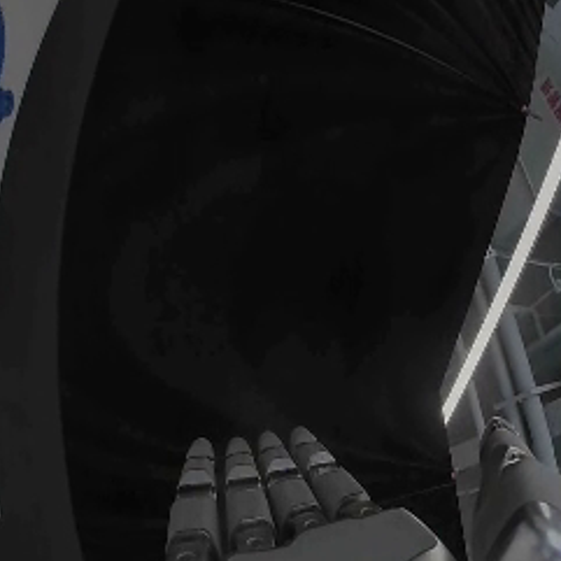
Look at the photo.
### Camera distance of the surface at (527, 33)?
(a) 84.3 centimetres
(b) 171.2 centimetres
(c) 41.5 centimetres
a

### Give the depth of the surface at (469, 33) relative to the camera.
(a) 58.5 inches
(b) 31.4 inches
b

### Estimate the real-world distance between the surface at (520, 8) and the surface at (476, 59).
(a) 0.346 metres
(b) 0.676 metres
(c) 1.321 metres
a

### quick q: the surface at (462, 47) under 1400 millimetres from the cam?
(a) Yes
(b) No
a

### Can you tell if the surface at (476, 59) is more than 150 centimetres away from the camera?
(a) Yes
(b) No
b

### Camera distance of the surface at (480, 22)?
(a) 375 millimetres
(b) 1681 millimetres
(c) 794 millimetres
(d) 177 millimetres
c

